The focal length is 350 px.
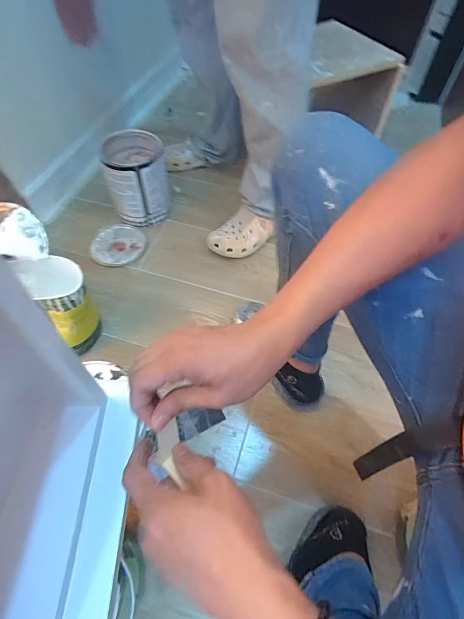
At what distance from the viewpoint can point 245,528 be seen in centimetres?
24.1

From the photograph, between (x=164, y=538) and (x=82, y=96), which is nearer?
(x=164, y=538)

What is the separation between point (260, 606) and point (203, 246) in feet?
2.77

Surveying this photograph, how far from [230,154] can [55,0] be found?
2.014 feet

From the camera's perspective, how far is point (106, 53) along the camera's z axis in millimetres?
1105

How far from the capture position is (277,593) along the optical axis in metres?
0.22

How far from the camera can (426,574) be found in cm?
29.9

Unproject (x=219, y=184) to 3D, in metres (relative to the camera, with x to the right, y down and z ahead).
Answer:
(-0.039, -0.403, 1.138)

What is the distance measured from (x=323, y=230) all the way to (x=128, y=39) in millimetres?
1066

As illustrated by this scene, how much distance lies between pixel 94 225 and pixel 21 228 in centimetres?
38.0

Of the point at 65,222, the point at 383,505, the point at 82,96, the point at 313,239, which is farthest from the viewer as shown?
the point at 82,96

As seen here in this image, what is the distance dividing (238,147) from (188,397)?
3.244ft

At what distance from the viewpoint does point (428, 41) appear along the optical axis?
1.28 m

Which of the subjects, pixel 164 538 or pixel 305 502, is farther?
pixel 305 502

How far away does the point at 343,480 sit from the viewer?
2.155ft

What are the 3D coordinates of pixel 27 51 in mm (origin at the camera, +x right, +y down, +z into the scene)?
(-657, -829, 1131)

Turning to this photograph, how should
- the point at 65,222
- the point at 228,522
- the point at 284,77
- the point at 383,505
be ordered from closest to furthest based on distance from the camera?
the point at 228,522 → the point at 383,505 → the point at 284,77 → the point at 65,222

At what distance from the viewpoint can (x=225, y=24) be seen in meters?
0.66

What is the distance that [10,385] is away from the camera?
0.42 metres

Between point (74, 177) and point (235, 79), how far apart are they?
2.351 feet

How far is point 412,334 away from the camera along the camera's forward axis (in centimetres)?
37.7

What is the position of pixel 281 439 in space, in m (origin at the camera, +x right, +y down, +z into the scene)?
(0.097, 0.258, 0.697)

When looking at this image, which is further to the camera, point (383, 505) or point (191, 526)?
point (383, 505)
